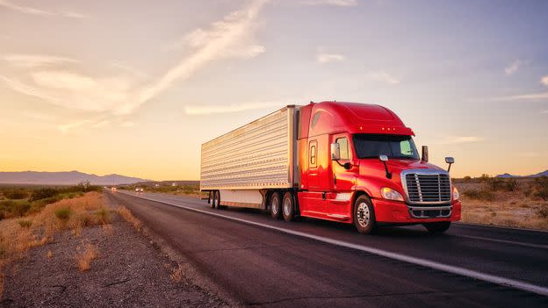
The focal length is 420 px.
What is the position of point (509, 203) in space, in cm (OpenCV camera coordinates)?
(1818, 379, 3232)

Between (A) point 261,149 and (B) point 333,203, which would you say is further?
(A) point 261,149

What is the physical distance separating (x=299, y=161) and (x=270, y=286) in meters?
9.24

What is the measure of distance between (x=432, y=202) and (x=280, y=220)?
6.56 metres

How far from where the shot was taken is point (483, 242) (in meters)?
9.20

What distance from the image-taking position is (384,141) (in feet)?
39.2

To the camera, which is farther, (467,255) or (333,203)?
(333,203)

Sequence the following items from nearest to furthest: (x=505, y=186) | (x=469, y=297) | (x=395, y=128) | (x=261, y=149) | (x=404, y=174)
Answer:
(x=469, y=297), (x=404, y=174), (x=395, y=128), (x=261, y=149), (x=505, y=186)

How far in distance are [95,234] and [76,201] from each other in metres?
26.2

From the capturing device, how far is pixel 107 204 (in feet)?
111

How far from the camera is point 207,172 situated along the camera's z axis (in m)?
27.7

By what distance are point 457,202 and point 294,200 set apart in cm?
580

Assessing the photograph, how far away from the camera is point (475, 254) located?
771 cm

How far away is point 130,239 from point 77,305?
245 inches

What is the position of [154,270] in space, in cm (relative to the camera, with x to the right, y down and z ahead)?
(-201, 196, 716)

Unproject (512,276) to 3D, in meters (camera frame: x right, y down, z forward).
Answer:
(3.29, 1.69, 5.79)

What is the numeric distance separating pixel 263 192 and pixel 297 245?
8.87 meters

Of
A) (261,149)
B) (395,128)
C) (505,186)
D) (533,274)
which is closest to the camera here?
(533,274)

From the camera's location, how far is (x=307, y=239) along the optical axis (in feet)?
32.2

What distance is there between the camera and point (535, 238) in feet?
32.9

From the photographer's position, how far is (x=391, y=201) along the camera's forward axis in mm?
10129

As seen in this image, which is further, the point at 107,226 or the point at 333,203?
the point at 107,226

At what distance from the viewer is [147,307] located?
501 cm
